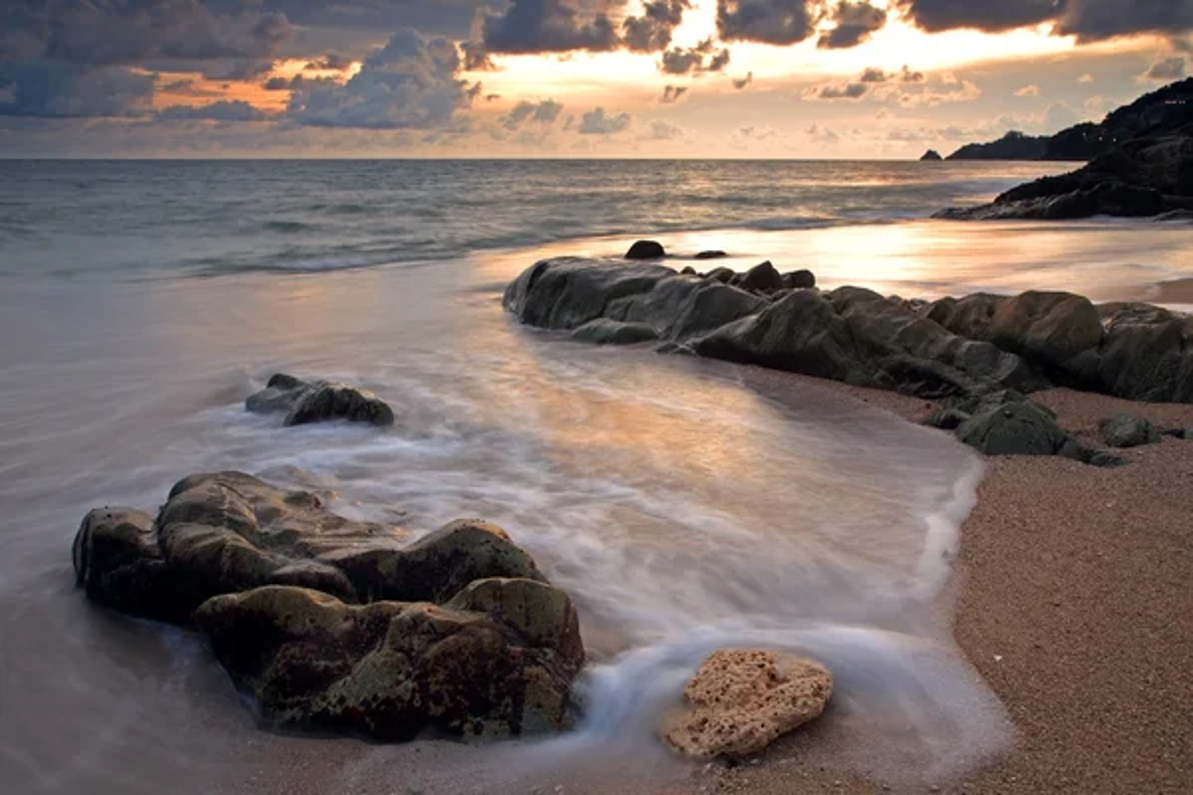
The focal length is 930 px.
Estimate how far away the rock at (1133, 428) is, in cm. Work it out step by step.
Edges: (1099, 435), (1155, 426)
Physical size: about 34.8 cm
Apparent size = sqrt((1155 - 1099)^2 + (435 - 426)^2) = 57 px
Depth = focal length * physical size / apparent size = 930 * 34.8 / 57 = 567.8 cm
